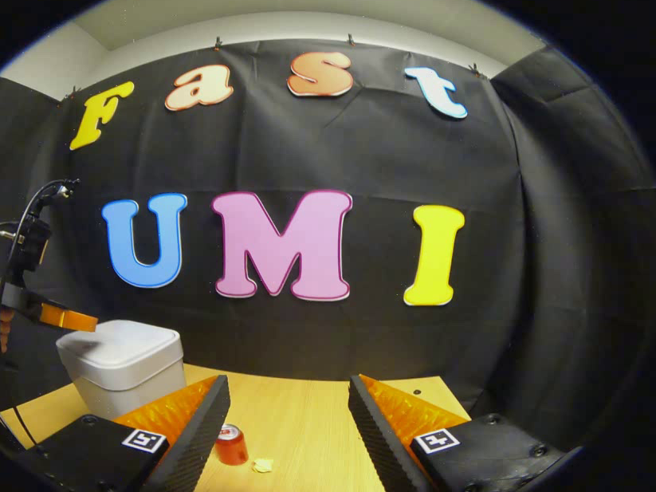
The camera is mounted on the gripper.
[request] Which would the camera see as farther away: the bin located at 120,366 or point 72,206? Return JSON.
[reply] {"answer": "point 72,206"}
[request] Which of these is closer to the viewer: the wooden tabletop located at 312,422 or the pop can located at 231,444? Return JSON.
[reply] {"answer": "pop can"}
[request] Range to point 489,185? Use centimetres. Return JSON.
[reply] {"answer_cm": 70.2}
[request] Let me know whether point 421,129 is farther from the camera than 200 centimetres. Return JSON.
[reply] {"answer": false}
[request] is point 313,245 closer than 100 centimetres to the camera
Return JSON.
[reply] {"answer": true}
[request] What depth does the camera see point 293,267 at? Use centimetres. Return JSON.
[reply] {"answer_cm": 64.4}
